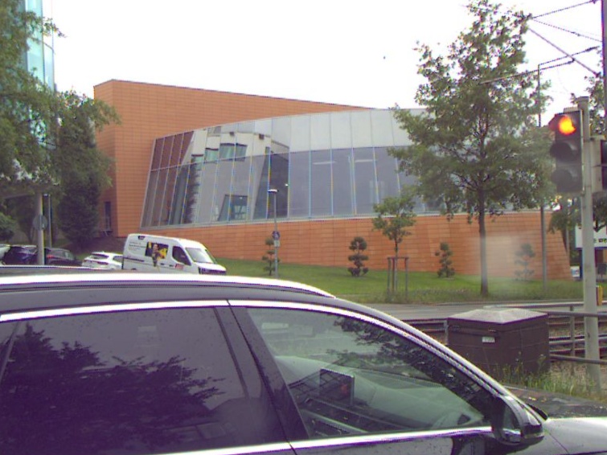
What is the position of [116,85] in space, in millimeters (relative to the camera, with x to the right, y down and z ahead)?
(-15063, -10914, 62155)

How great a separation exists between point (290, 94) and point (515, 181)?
3761 cm

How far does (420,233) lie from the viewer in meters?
54.5

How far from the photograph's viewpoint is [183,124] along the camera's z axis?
6675 centimetres

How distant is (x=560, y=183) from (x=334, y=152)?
5507 cm

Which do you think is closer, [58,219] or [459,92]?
[459,92]

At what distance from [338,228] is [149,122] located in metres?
19.9

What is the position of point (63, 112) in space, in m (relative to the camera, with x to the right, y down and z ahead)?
(-8.18, -3.74, 26.12)

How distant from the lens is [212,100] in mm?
69143

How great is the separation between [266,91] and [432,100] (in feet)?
125

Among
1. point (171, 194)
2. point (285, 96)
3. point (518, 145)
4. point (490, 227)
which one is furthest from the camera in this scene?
point (285, 96)

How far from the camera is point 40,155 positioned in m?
25.2

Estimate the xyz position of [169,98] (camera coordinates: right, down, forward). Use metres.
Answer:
(-11.36, -10.43, 65.82)

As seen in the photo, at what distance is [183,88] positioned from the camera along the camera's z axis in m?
66.8

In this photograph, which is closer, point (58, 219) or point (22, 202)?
point (58, 219)

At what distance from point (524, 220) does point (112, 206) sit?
100ft

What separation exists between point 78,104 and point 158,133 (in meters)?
40.3

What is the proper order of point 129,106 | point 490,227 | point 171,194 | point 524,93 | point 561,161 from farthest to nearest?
point 171,194, point 129,106, point 490,227, point 524,93, point 561,161

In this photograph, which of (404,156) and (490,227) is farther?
(490,227)

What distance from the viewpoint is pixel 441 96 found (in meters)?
39.7

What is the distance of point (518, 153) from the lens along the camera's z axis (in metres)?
35.4

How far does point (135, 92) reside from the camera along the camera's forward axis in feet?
208

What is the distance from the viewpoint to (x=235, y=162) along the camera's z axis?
65.6 meters
